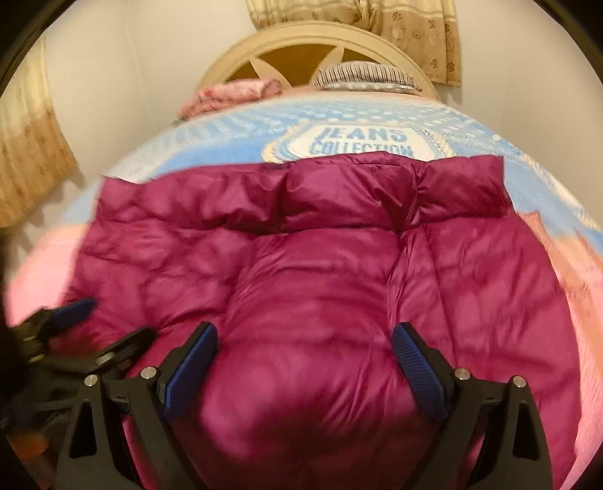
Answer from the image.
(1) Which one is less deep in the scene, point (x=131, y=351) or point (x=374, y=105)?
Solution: Point (x=131, y=351) is nearer.
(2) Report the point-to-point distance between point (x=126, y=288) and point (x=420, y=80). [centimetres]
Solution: Somewhere around 178.7 cm.
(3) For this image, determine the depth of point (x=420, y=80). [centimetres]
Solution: Somewhere near 105.4 cm.
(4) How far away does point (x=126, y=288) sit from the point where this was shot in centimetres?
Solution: Looks like 14.5 cm.
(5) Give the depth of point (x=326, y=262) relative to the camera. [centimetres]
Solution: Around 13.9 cm.
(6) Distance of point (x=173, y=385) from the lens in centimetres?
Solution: Estimated at 6.1 cm.
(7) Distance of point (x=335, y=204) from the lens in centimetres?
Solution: Roughly 15.0 cm.
